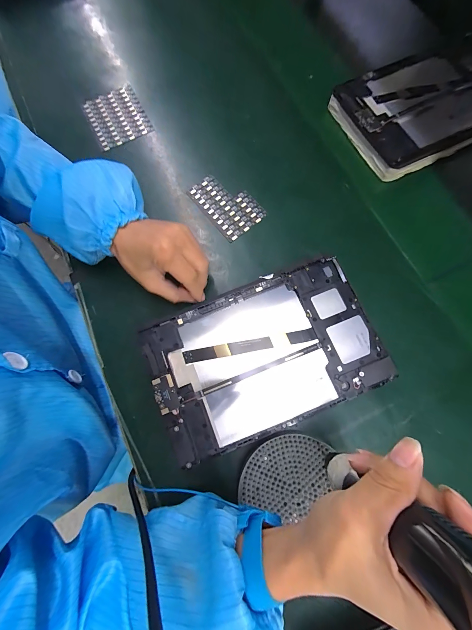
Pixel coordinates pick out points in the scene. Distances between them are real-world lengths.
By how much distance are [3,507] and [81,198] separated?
0.281m

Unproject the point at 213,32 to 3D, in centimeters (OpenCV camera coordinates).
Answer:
(-4.0, -49.2, 45.3)

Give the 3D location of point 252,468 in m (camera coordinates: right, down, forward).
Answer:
(0.017, 0.158, 0.269)

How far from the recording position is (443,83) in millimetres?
368

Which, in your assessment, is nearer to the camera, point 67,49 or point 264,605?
point 264,605

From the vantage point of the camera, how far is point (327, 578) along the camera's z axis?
0.150 meters

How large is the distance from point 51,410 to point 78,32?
0.684 meters

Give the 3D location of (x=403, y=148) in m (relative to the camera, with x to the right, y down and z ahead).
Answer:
(0.218, -0.217, 0.338)

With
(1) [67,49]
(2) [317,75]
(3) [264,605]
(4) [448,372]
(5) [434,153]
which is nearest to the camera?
(3) [264,605]

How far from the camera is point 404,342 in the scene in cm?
30.8

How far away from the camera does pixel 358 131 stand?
1.179 feet

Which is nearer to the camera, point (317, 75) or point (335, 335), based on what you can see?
point (335, 335)

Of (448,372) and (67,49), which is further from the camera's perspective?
(67,49)

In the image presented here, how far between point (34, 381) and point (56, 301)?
140 millimetres

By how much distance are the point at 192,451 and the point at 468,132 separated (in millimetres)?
529

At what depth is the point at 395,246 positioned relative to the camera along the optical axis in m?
0.328

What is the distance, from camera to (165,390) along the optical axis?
0.273 metres

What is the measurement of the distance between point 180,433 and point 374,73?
541mm

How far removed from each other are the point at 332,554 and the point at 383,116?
47.4 cm

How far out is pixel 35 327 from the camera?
0.293 metres

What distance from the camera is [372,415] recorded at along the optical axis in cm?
28.4

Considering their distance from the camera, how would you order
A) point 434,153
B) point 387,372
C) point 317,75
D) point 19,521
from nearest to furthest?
point 19,521 < point 387,372 < point 434,153 < point 317,75

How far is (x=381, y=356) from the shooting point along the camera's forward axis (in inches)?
10.66
